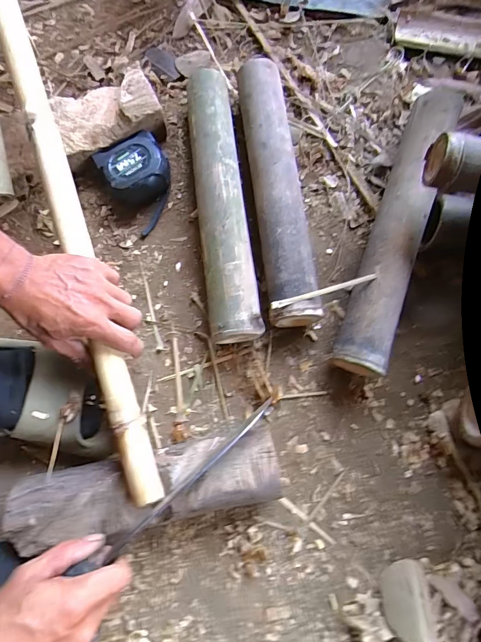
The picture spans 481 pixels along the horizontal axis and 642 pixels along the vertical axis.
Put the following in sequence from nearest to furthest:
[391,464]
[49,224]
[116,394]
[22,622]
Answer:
[22,622] → [116,394] → [391,464] → [49,224]

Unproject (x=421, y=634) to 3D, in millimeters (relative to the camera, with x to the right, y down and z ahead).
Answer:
(178, 308, 362)

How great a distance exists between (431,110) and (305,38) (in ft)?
0.764

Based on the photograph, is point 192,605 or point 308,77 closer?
point 192,605

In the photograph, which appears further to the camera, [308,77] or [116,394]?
[308,77]

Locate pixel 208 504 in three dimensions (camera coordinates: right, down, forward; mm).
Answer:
(-31, 179, 359)

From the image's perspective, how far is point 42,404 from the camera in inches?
15.02

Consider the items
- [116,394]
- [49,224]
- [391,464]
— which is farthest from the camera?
[49,224]

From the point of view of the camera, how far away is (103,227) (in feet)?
1.610

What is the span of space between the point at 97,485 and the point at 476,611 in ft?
1.359

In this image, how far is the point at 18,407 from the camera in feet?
1.216

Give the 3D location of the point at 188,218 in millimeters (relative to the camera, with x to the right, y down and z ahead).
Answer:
(-69, -135, 488)

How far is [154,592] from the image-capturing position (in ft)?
1.286

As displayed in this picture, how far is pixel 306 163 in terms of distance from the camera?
1.667 feet

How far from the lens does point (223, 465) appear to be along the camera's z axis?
37.0cm

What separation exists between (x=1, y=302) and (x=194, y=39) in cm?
47.4

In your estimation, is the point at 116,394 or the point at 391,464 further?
the point at 391,464

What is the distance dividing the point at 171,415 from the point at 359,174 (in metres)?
0.392

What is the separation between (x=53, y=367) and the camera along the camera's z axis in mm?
401

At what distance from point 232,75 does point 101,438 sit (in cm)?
51.8

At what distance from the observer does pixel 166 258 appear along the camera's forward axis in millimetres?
477

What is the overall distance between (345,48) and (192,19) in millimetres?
225

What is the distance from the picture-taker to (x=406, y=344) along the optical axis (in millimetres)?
446
